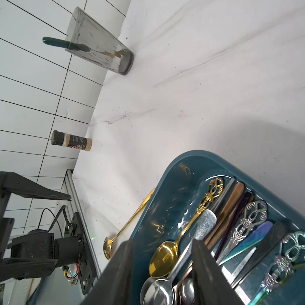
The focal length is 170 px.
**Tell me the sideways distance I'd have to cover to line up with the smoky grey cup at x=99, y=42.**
Maybe 13.8 centimeters left.

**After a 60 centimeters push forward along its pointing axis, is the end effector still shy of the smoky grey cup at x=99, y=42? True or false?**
False.

